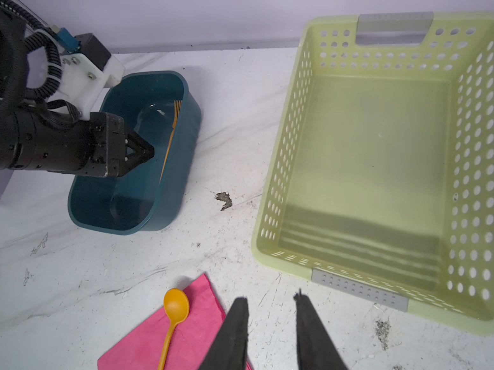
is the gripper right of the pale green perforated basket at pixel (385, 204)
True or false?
False
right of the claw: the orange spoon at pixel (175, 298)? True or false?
False
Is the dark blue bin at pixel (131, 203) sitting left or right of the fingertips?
Left
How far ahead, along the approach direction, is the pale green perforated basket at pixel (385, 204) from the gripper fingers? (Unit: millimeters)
170 millimeters
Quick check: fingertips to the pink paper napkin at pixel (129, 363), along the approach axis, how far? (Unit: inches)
4.0 inches
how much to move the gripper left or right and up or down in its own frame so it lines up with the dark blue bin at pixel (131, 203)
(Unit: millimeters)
Left 232 millimeters; down 105 millimeters
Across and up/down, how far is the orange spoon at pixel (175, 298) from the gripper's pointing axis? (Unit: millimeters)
Left 124 millimeters; down 174 millimeters
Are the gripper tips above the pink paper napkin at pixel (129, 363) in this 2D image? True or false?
True
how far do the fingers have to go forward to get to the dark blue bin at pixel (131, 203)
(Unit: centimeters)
25.6 centimeters
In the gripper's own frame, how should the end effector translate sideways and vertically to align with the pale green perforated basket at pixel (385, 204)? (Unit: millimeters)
Right 152 millimeters; down 57 millimeters
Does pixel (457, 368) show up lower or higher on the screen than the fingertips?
Lower
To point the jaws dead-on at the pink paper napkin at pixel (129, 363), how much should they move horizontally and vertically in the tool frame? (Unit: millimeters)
Left 190 millimeters; down 253 millimeters
